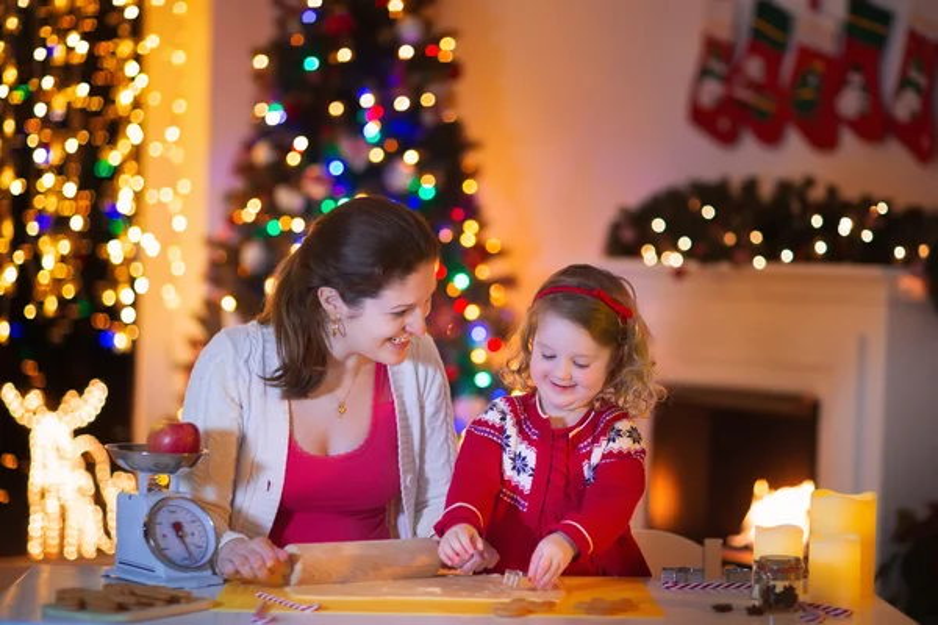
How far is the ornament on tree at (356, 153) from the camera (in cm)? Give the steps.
Edge pixels: (357, 136), (357, 173)
Actual size across the view: about 13.2 cm
Apparent size = 173 - 136 = 37 px
Focal length: about 1410 px
Depth = focal length * actual size / apparent size = 1410 * 13.2 / 37 = 503.0 cm
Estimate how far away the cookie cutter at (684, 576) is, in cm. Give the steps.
Edge pixels: (660, 575), (703, 575)
Actual size across the view: about 7.1 cm
Apparent size = 703 - 660 = 43 px
Depth = focal length * actual size / apparent size = 1410 * 7.1 / 43 = 232.8 cm
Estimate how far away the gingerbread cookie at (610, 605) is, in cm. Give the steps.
Edge pixels: (576, 606), (637, 606)
Actual size across the view: about 9.2 cm
Apparent size = 637 - 576 = 61 px
Depth = focal length * actual size / apparent size = 1410 * 9.2 / 61 = 212.7 cm
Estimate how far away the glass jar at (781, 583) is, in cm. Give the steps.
Edge pixels: (778, 555), (778, 611)
Actual size across the view: about 8.5 cm
Apparent size = 611 - 555 = 56 px
Depth = focal length * actual size / apparent size = 1410 * 8.5 / 56 = 214.0 cm
